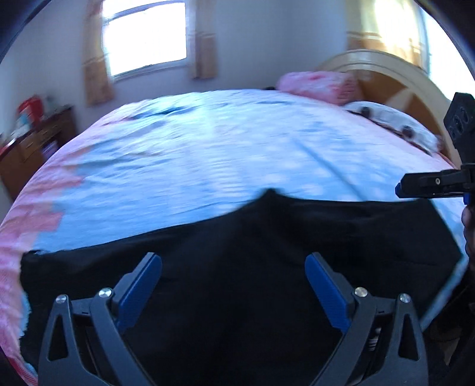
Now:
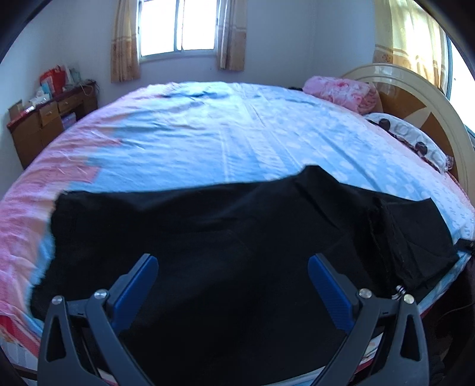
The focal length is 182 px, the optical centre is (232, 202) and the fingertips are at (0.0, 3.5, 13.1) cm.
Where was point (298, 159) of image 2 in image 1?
[260, 176]
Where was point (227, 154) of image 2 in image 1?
[179, 184]
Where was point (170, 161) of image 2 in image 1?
[121, 202]
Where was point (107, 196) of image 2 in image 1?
[55, 257]
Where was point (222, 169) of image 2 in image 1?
[170, 206]
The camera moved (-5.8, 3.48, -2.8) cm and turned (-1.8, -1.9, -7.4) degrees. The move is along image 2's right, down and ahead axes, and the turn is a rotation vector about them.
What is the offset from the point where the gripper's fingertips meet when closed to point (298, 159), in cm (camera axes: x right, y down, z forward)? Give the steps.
In image 1: (260, 176)
Lens distortion: too large to triangulate
Depth ≈ 30.3 cm
Right of the camera ≈ 11.9 cm
Down from the camera ≈ -7.8 cm
From the fingertips = (right, down, depth) − fingertips = (11.9, -7.8, 30.3) − (0.0, 3.5, 13.1) = (11.9, -11.3, 17.2) cm
Between the fingers? no
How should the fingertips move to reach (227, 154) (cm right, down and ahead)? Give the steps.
In image 1: (179, 184)
Lens distortion: small
Without the rotation = (179, 184) rotated by (1.8, 1.9, 7.4) degrees = (188, 172)
Disparity in x = 188 − 227 = -39 px
Pixels from centre = 188 − 232 = -44 px
Depth = (focal length × move right − pixels from centre × move ahead) / disparity = (182 × (-5.8) − (-44) × (-2.8)) / (-39) = (-1055.6 − 123.2) / (-39) = -1178.8 / (-39) = 30.2 cm
Right of the camera ≈ -0.7 cm
Down from the camera ≈ -8.3 cm
From the fingertips = (right, down, depth) − fingertips = (-0.7, -8.3, 30.2) − (0.0, 3.5, 13.1) = (-0.7, -11.8, 17.1) cm
Between the fingers? no
